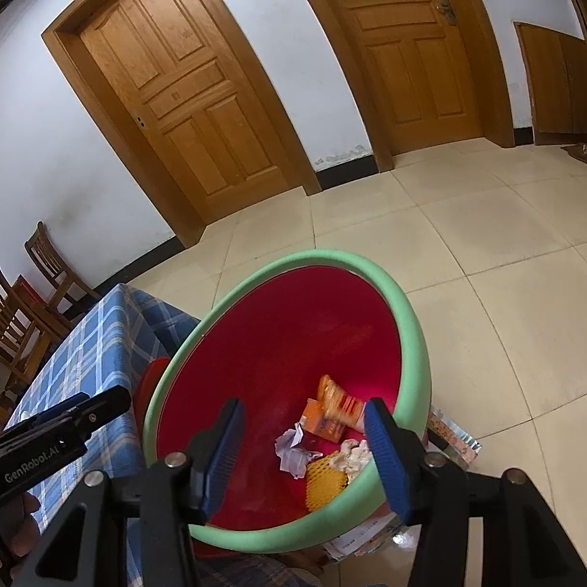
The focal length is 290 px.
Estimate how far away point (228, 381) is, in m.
0.326
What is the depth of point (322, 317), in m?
0.303
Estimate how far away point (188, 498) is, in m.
0.065
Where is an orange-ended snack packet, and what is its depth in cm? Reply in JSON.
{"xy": [339, 406], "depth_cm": 37.1}
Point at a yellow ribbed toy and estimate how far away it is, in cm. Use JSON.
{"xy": [326, 482], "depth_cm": 34.1}
